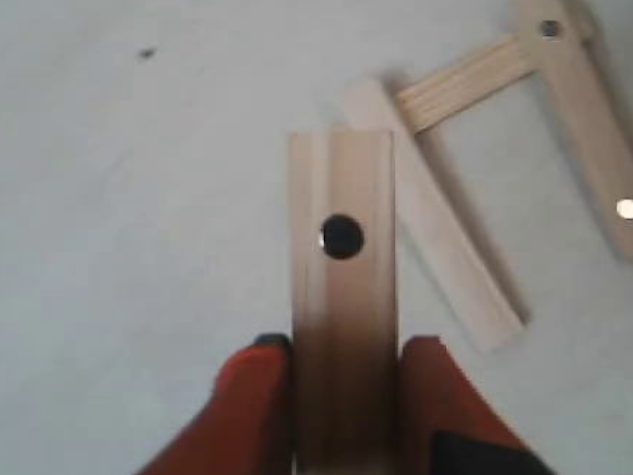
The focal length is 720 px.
[request] Along the camera's depth axis, how much farther is the spot at (145, 53) than the spot at (486, 415)? A rough figure will do.
[reply] That's about 20 centimeters.
[request] The spot at (171, 330): how much farther than the spot at (299, 229)? A rough figure will do.
[reply] Around 16 centimeters deeper.
[request] Quick check: how far is the spot at (325, 313) from the spot at (143, 80)? A rough figure will do.
[reply] Roughly 21 centimeters.
[request] If I'm looking through this camera, how far away is the spot at (86, 413)? A rough figure will do.
[reply] It's 27 centimeters away.
[request] From where this photo was taken, how far away is the spot at (325, 313)? A rough figure will do.
[reply] Maybe 11 centimeters.
[request] How far do you reckon the spot at (299, 229) is from the spot at (486, 415)? A rough figure will do.
[reply] Around 4 centimeters, point to point.
[request] How far off is the spot at (143, 80) from whoever took this picture? A rough figure will do.
[reply] Estimated at 29 centimeters.
